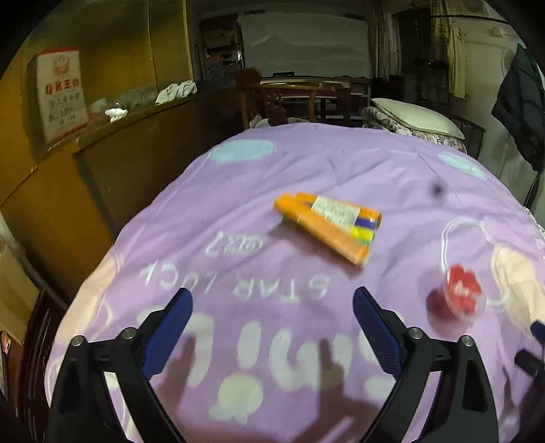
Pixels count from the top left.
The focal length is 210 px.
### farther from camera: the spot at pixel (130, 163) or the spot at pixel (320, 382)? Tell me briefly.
The spot at pixel (130, 163).

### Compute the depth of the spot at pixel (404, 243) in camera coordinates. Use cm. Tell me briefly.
The camera is 19.9 centimetres from the spot at pixel (404, 243).

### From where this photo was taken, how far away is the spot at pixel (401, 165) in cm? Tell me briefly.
Close to 34.2 centimetres.

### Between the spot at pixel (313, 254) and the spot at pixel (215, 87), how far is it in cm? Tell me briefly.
333.5 centimetres or so.

